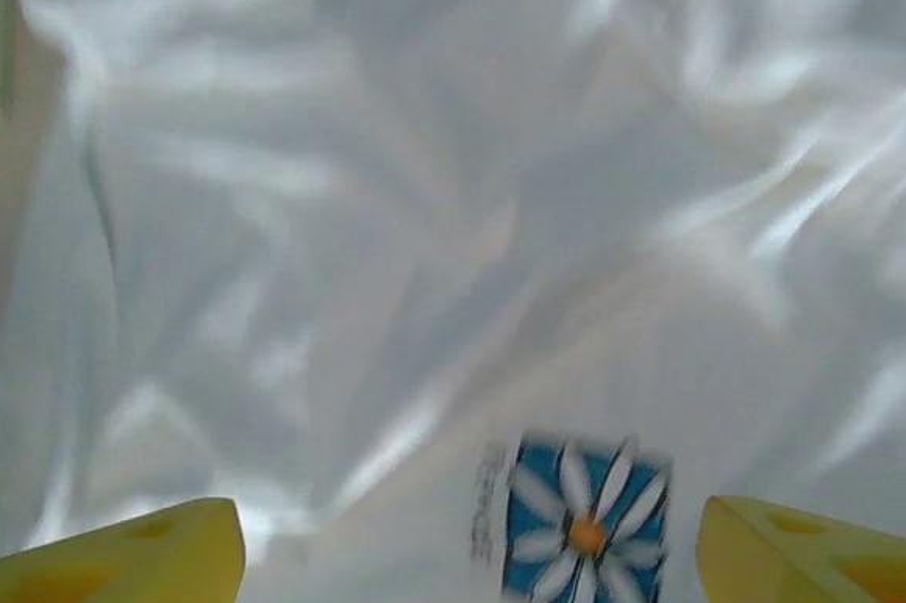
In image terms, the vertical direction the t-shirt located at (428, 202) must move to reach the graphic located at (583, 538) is down.
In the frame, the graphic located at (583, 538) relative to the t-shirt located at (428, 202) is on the right.
